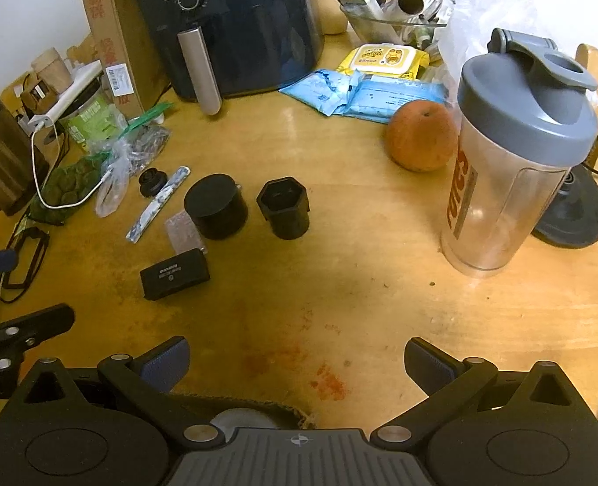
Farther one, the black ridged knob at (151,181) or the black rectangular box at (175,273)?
The black ridged knob.
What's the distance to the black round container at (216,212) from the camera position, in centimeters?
30.6 cm.
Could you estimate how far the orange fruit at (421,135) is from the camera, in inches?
11.8 in.
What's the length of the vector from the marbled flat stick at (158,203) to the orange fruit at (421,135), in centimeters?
31.1 cm.
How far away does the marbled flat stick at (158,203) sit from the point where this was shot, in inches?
14.9 in.
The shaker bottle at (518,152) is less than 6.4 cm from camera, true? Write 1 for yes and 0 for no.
0
